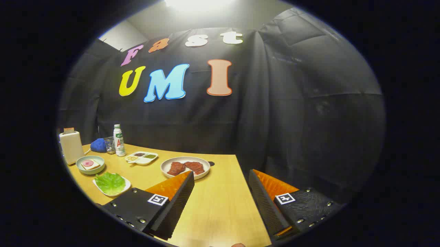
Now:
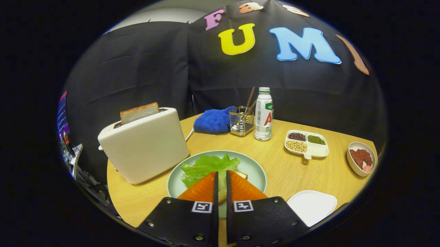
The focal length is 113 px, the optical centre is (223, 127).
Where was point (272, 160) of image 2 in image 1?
[229, 162]
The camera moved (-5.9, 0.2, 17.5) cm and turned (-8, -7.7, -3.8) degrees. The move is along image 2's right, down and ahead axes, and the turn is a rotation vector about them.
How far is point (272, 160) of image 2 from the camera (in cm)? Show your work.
Match in image 1: (229, 162)
Lens distortion: too large to triangulate
Depth by eye: about 27.7 cm
